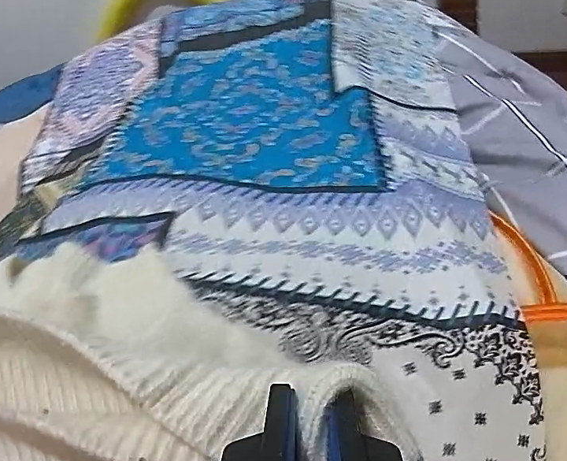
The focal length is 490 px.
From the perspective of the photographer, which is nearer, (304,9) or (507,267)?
(507,267)

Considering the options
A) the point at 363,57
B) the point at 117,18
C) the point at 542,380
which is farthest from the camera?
the point at 117,18

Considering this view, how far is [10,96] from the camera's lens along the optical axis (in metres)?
0.695

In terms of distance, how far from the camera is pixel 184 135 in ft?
1.372

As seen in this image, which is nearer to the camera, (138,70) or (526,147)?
(526,147)

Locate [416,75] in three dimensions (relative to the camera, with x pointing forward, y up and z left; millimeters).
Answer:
(458, 158, -130)

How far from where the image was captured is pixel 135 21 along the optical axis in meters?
1.311

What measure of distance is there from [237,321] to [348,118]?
22.9cm

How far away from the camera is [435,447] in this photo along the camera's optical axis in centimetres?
21.0

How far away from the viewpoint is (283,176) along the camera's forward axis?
1.211 ft

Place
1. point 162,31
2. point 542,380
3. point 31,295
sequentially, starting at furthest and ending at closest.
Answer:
point 162,31 → point 31,295 → point 542,380

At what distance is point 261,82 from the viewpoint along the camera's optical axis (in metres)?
0.493

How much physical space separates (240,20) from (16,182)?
0.332m

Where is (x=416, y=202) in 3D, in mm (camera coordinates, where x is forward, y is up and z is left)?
(318, 19, -88)

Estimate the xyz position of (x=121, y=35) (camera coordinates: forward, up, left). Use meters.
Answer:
(0.631, 0.282, 0.230)

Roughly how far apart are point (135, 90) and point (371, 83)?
0.959ft

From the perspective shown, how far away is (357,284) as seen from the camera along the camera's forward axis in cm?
27.5

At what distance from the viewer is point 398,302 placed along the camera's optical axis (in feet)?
0.883

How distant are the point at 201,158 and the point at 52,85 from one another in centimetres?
41.3

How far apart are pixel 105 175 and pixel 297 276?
0.198 m

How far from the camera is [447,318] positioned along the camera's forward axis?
26.0 cm

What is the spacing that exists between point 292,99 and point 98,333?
0.308m
